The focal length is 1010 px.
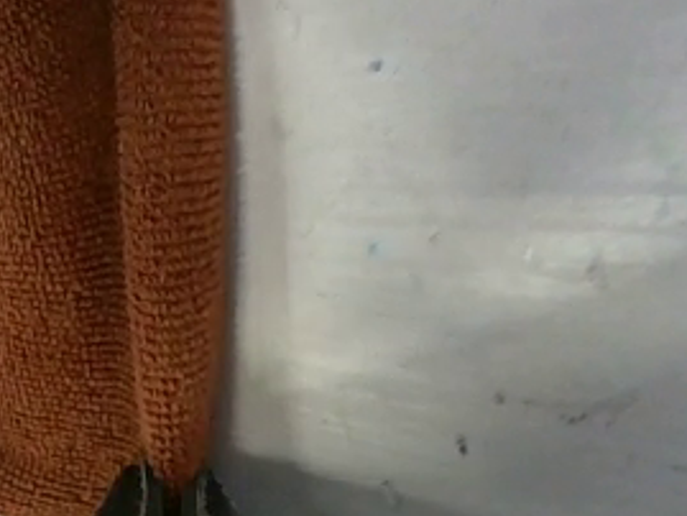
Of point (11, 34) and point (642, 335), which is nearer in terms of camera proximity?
point (642, 335)

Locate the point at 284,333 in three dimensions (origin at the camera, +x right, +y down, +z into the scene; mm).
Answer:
(-8, 10, 129)

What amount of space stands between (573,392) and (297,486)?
45mm

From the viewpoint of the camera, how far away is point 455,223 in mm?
109

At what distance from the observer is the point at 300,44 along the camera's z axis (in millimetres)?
117

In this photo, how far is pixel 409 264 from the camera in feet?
0.373

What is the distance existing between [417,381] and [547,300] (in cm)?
2.0

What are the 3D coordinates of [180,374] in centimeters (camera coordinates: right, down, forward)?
(-2.2, 1.6, 13.6)

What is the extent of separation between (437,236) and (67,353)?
65 mm

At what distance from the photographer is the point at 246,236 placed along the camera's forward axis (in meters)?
0.129

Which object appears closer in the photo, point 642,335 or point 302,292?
point 642,335

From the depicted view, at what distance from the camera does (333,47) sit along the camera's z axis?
114 mm

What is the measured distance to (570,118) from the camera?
0.322 feet

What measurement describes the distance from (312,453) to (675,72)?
0.065m

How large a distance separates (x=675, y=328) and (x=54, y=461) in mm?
100

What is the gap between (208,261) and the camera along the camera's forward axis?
131 millimetres

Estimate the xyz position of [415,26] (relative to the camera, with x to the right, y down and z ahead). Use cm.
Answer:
(0.7, -2.3, 10.7)

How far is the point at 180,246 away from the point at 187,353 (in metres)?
0.015

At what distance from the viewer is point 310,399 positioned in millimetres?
129

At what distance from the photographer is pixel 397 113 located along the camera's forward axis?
11.0cm

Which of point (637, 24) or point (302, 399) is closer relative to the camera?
point (637, 24)
